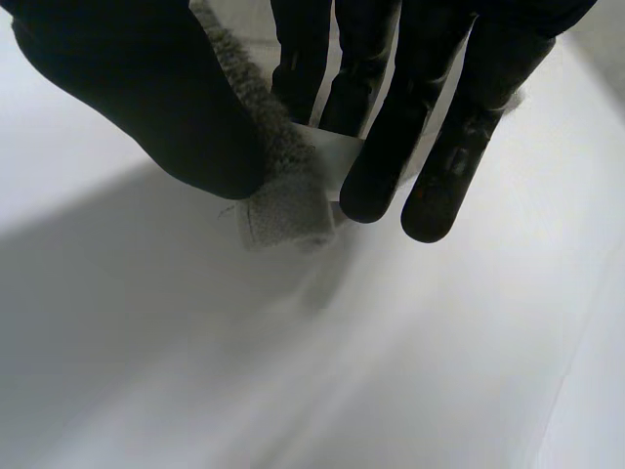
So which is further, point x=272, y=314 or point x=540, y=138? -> Point x=540, y=138.
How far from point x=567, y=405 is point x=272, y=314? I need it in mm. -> 222mm.
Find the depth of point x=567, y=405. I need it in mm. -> 257mm.
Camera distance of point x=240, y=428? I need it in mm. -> 157mm.
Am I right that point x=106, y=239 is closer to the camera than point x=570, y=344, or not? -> Yes.
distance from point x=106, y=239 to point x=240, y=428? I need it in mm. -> 94mm.
